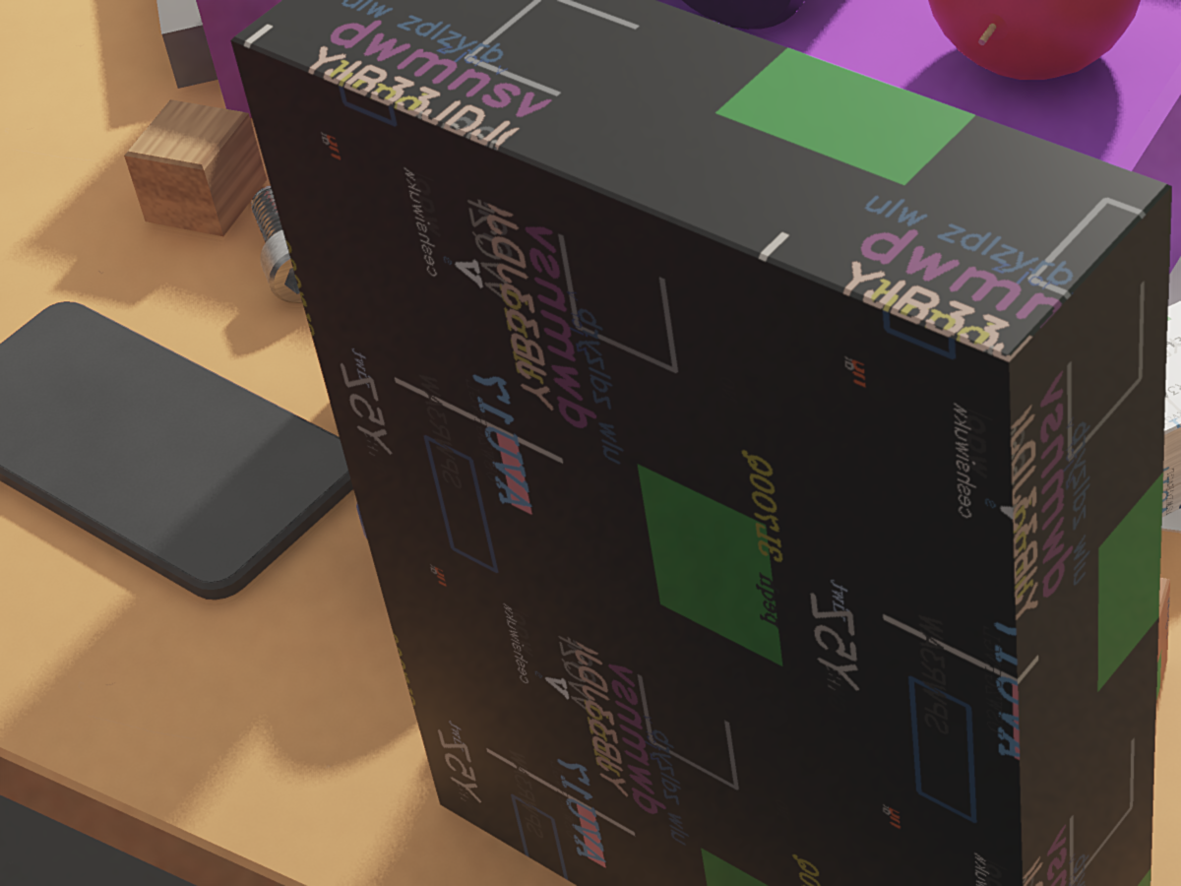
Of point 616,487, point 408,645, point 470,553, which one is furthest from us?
point 408,645

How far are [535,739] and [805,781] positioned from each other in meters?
0.107

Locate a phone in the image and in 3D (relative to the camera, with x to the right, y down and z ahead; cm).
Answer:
[158, 451], at (-14.9, 0.3, 91.5)

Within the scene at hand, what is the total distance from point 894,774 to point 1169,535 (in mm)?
255

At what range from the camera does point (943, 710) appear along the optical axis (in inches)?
22.98

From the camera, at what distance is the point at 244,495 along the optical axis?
89.4 cm

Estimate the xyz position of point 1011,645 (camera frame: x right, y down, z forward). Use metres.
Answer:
(0.088, 0.042, 0.551)

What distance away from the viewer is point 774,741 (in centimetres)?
64.2

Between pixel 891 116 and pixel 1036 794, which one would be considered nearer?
pixel 891 116

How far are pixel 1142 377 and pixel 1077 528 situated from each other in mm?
34

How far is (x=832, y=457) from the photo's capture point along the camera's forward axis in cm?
55.1

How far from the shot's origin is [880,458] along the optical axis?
540mm

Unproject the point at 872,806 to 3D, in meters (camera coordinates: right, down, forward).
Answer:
(0.067, 0.087, 0.630)

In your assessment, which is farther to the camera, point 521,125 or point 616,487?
point 616,487

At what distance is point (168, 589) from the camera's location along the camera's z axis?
87.9 centimetres

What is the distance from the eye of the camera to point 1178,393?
0.828 m

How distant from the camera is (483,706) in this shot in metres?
0.735

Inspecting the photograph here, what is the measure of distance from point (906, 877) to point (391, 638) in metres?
0.255
